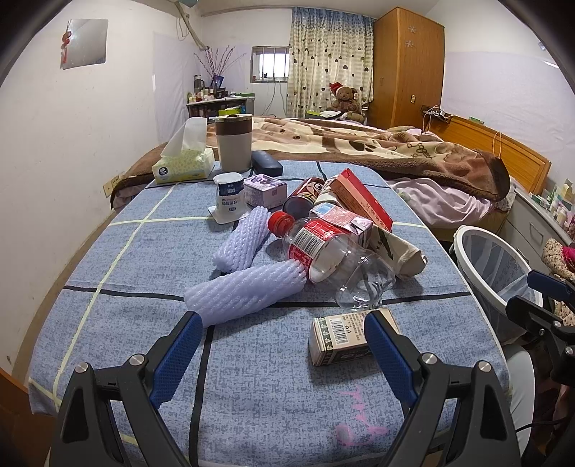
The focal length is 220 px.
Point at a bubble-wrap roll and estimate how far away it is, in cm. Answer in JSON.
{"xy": [238, 294], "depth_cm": 18.4}
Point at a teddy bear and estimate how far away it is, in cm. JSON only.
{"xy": [346, 95], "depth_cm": 205.8}
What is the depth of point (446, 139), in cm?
136.7
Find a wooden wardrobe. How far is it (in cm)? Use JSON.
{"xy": [412, 86], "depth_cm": 139.2}
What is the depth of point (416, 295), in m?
0.218
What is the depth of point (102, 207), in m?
1.052
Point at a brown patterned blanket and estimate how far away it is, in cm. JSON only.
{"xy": [394, 153], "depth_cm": 90.8}
